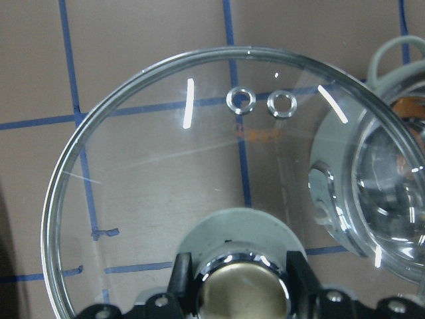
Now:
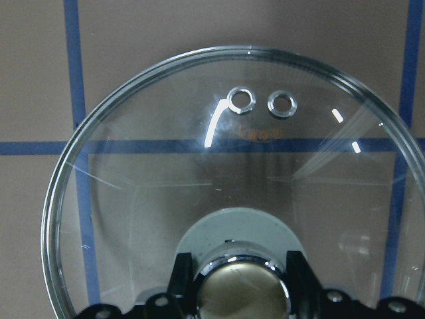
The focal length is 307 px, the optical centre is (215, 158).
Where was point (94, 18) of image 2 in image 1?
[80, 53]
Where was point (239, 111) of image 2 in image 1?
moved
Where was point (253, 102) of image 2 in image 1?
moved
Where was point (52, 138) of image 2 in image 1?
[63, 113]
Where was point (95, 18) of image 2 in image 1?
[81, 53]
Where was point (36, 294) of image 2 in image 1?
hidden
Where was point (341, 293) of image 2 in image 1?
on the gripper
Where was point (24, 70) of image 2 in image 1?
[48, 81]
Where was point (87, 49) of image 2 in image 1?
[77, 68]
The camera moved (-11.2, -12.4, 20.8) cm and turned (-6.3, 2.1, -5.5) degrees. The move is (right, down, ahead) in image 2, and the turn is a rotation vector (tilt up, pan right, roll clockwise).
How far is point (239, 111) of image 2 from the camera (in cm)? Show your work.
Match in image 1: it moved, so can't triangulate
Depth ≈ 21.6 cm
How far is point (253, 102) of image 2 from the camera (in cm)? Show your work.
Match in image 1: it moved, so can't triangulate
Depth ≈ 21.4 cm
